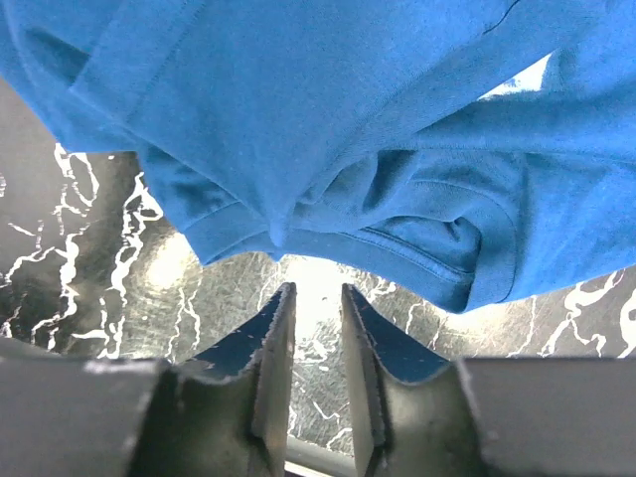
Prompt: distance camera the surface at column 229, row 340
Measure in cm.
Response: Approximately 9.1 cm.

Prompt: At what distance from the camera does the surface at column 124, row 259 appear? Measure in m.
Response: Approximately 0.249 m.

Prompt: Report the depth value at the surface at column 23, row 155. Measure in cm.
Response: Approximately 23.1 cm.

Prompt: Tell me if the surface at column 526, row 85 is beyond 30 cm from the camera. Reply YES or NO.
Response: NO.

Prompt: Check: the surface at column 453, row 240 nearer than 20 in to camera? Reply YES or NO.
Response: YES.

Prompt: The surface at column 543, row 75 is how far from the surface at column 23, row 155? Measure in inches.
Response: Approximately 11.6 in.

